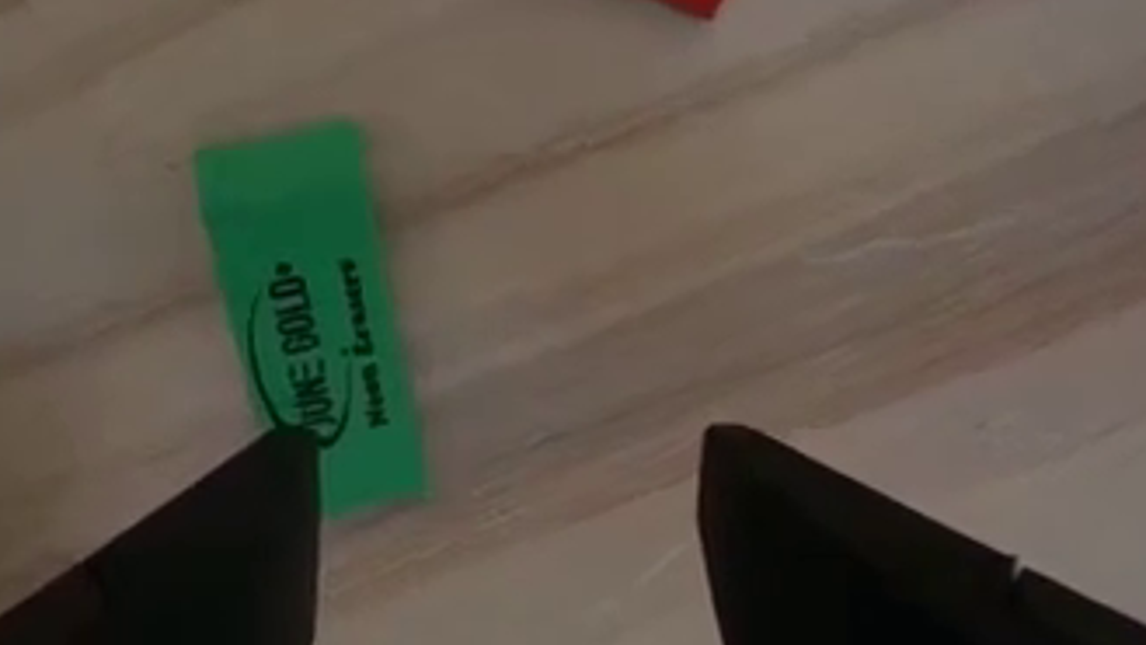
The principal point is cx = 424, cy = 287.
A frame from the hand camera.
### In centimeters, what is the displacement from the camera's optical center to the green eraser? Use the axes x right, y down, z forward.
(-1.6, -1.0, 13.6)

